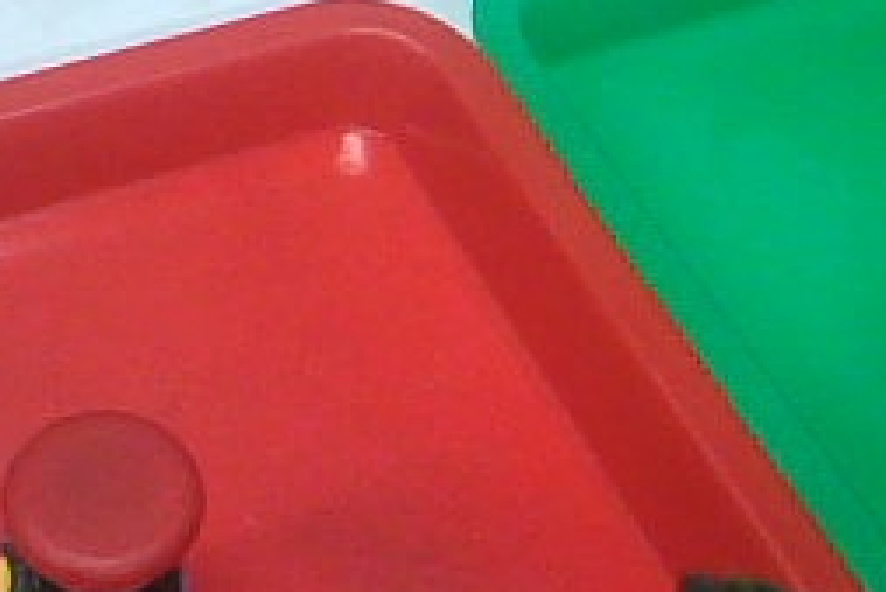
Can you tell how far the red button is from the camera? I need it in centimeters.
32.2 cm
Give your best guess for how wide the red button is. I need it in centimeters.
3.6 cm
